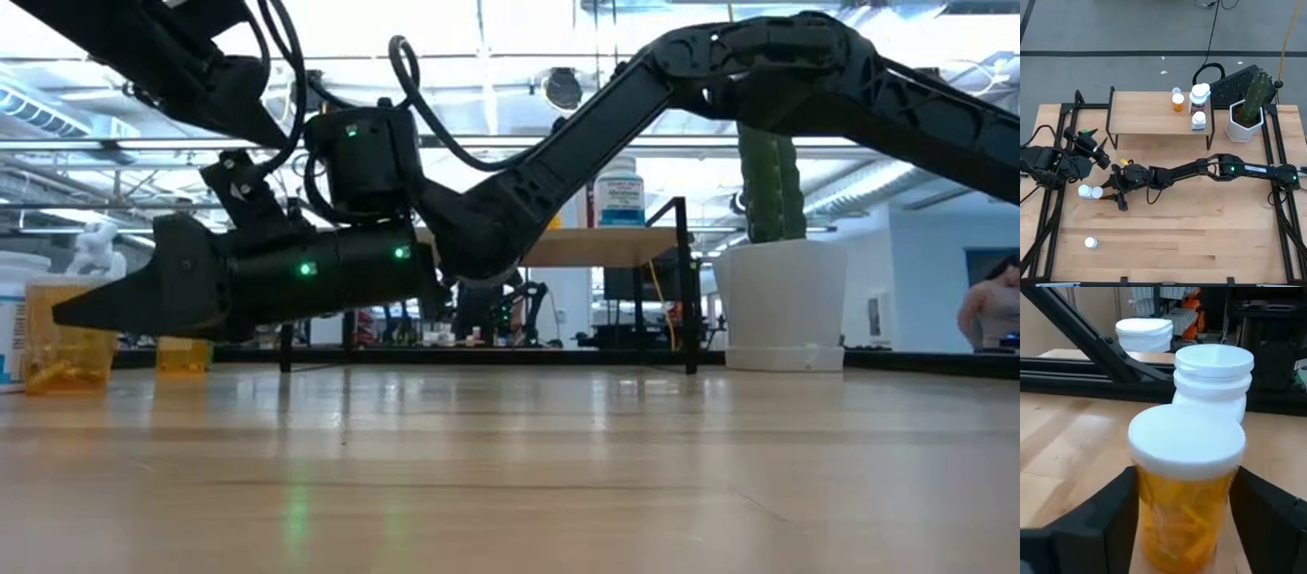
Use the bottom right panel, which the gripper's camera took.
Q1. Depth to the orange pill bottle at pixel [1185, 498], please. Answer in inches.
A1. 3.5in

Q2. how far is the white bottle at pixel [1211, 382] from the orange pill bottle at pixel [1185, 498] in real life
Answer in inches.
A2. 2.1in

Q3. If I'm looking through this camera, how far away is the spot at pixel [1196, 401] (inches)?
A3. 4.8in

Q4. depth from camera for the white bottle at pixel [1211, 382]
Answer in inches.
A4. 4.6in

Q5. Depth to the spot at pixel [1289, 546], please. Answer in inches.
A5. 2.5in

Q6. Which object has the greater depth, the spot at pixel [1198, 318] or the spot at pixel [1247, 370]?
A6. The spot at pixel [1198, 318]

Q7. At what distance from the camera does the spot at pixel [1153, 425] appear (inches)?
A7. 3.9in

